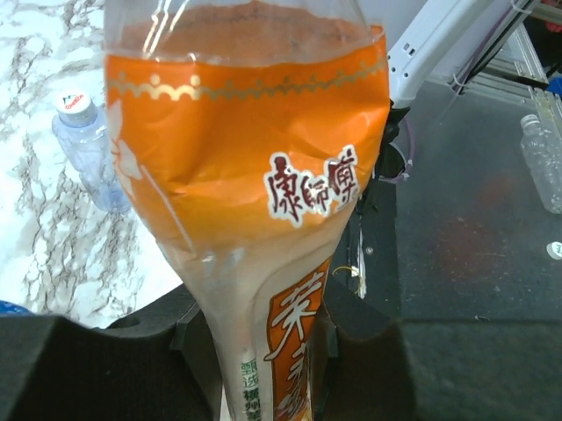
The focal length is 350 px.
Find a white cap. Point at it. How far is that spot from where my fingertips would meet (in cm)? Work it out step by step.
Where the fingertips would meet: at (268, 258), depth: about 14.9 cm
White cap: at (76, 110), depth: about 31.7 cm
Ahead = object depth - fingertip depth = 31.7 - 14.9 = 16.8 cm
Right of the fingertips: about -18.6 cm
Down from the fingertips: about -11.6 cm
Distance = sqrt(ahead^2 + right^2 + down^2) = sqrt(16.8^2 + (-18.6)^2 + (-11.6)^2) = 27.6 cm
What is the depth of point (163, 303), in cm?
8.8
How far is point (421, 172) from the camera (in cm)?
62.8
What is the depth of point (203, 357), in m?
0.08
